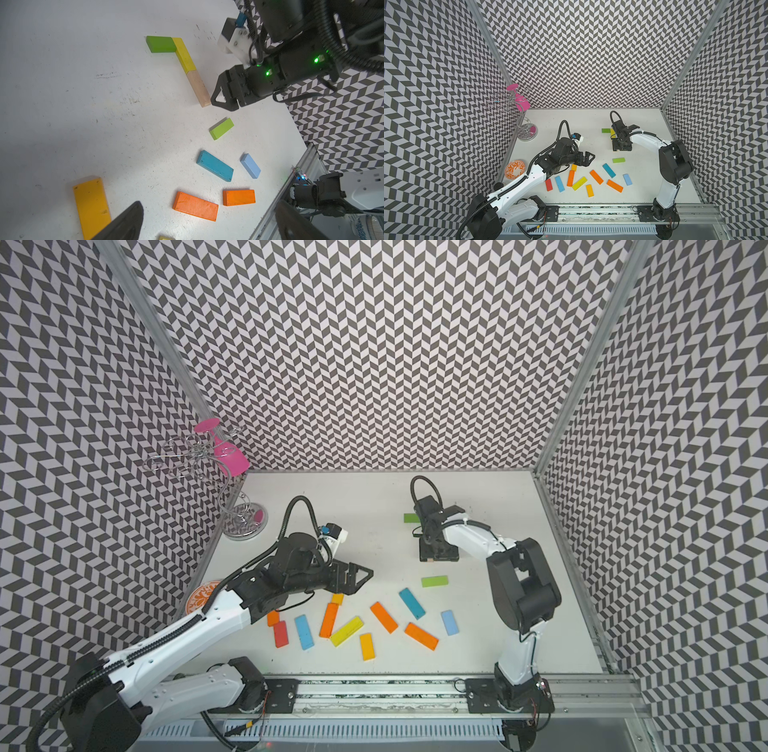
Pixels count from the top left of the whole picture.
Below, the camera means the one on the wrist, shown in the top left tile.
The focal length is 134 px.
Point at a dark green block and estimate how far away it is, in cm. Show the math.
Position in the image: (161, 44)
Edges: (147, 44), (174, 44)
Size in pixels = 174 - 147 = 27 px
Real size ≈ 6.6 cm
Depth = focal length * real size / size in pixels = 134 * 6.6 / 27 = 32.8 cm
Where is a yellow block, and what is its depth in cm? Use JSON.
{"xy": [184, 55], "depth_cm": 34.4}
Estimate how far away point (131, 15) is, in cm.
31.3
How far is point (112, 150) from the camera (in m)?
0.218
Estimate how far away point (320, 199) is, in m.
0.329
